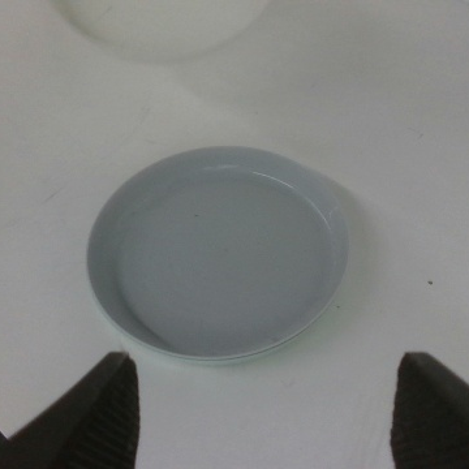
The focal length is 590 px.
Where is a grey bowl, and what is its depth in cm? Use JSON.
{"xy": [218, 249], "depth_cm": 42.8}
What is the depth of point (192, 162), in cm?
46.6
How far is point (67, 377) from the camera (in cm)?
38.0
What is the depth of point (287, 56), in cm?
56.1
